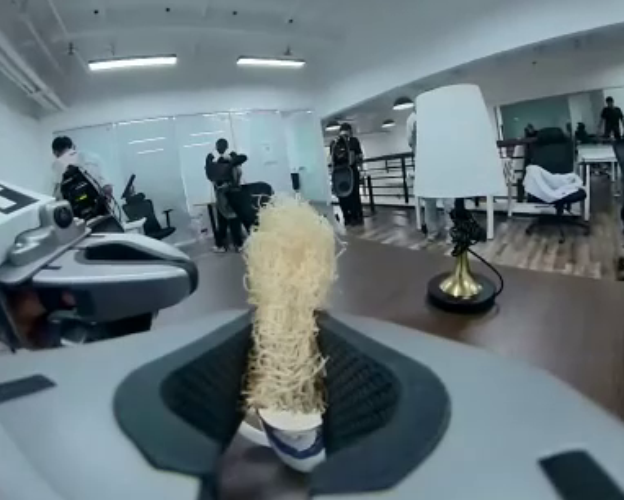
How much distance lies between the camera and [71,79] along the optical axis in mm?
2488

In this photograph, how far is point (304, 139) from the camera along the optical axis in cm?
514.2

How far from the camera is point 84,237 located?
0.16 m

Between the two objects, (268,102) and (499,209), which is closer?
(499,209)

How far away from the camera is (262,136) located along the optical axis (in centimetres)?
468.7

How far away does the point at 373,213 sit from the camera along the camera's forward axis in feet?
14.44

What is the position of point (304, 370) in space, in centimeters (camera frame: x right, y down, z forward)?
(-0.3, 5.2, 10.5)

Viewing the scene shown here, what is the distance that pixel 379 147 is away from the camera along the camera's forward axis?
4742mm

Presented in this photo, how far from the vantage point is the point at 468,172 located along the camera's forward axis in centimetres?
33.6

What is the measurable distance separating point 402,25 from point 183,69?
13.674ft

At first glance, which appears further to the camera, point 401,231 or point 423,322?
point 401,231

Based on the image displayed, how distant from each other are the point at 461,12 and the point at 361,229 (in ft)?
11.65

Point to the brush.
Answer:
(288, 288)

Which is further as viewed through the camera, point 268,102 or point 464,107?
point 268,102

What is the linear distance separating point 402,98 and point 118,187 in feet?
18.19

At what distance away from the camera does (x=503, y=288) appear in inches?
18.02

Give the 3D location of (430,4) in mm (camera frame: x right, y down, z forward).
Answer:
(1940, -3557, 2391)

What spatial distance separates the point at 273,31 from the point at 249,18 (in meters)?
0.55
